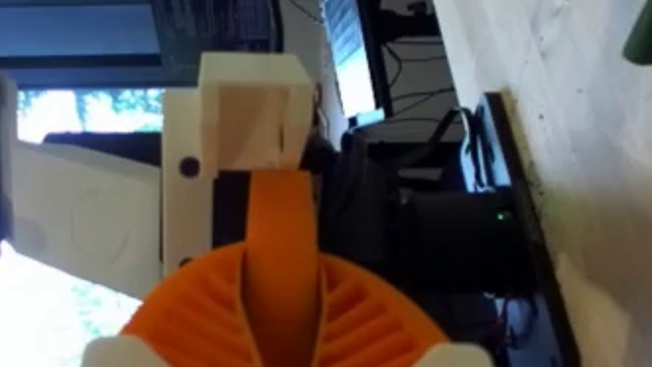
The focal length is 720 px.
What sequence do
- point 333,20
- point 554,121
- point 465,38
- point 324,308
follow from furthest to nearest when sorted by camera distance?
point 333,20 → point 465,38 → point 554,121 → point 324,308

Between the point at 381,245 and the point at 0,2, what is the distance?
3541 mm

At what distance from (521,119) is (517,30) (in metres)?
0.06

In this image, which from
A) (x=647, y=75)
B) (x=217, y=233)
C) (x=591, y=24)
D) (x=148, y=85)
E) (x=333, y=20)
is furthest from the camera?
(x=148, y=85)

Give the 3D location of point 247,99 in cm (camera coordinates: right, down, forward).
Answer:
(-2.1, -2.2, 19.4)

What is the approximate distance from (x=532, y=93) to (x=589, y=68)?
7.2 centimetres

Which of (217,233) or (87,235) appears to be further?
(87,235)

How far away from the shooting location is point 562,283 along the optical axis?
40.0 centimetres

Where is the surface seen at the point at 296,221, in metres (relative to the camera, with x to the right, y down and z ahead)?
(-0.007, 0.009, 0.166)

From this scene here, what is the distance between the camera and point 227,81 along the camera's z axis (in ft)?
0.62

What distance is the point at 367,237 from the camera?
0.40 meters

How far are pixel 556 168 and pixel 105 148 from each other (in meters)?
0.24

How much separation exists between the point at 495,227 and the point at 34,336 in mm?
2502

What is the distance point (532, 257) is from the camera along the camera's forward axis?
0.41m

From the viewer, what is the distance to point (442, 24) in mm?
630

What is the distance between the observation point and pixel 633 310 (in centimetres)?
32.8

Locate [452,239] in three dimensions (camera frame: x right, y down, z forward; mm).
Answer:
(72, 33, 424)

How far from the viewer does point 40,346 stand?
2.55m

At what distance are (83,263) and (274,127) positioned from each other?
5.10 inches

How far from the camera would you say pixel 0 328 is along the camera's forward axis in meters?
2.57

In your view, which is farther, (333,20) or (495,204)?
(333,20)

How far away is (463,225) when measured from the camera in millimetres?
427

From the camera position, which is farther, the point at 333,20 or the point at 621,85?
the point at 333,20
